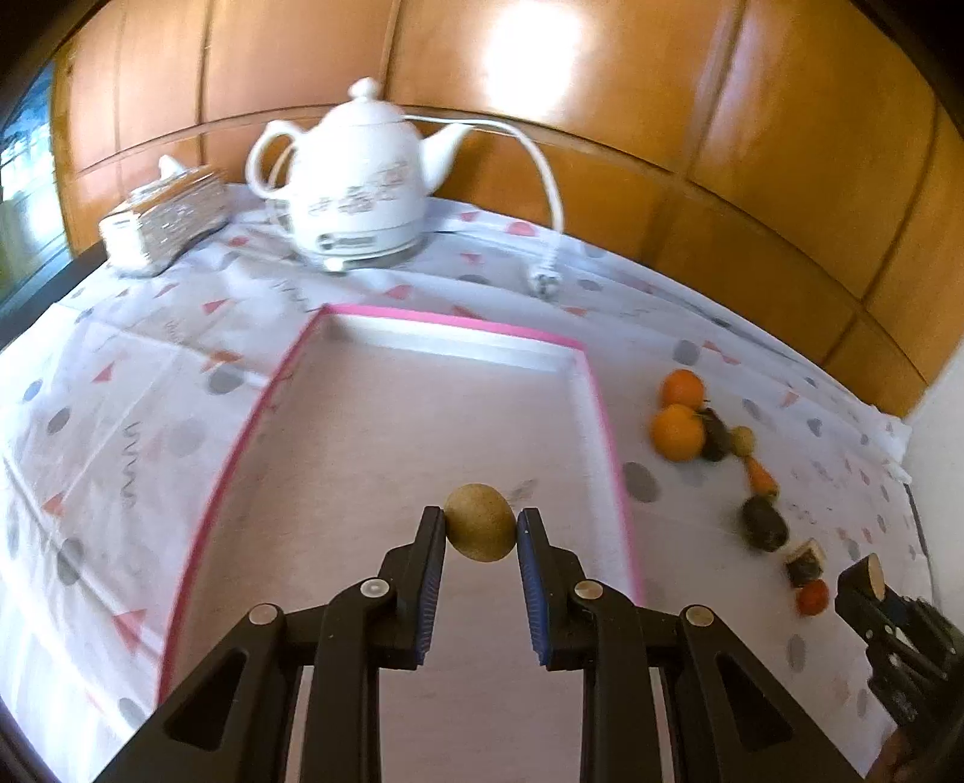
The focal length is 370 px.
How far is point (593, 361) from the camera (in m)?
0.288
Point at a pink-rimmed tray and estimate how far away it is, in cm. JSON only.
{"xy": [589, 388], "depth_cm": 22.1}
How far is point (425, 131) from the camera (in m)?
0.360
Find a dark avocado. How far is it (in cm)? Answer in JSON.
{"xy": [764, 523], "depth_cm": 18.5}
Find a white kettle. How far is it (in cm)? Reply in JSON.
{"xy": [356, 187], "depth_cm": 26.7}
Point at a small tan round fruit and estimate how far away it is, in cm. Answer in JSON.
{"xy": [480, 521], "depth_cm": 11.3}
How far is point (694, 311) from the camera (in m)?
0.416
